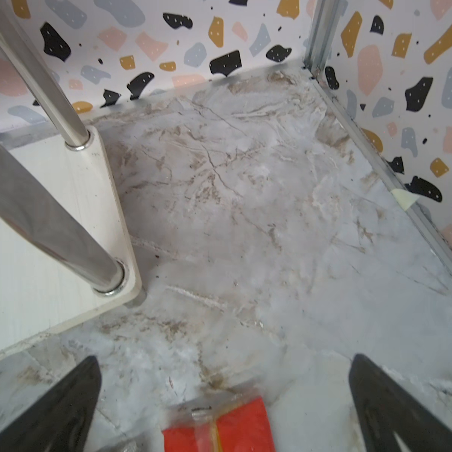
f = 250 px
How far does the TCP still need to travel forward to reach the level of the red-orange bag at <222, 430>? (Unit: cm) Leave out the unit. 4.8
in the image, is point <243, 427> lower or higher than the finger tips lower
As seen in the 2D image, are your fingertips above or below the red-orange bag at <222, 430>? above
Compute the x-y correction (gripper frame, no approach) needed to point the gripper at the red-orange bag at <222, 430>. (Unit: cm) left: 0.4, down: 13.6
